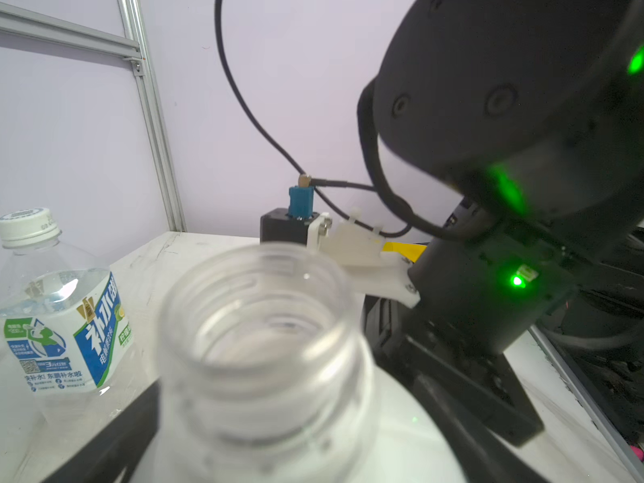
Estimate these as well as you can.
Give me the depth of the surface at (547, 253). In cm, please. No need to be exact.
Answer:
12 centimetres
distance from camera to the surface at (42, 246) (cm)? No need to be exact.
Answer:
18 centimetres
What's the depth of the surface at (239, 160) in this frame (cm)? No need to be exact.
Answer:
64 centimetres
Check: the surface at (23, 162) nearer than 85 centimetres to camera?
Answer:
Yep
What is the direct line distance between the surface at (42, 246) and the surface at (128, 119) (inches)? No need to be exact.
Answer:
21 inches
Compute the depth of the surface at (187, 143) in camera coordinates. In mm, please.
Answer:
644 millimetres
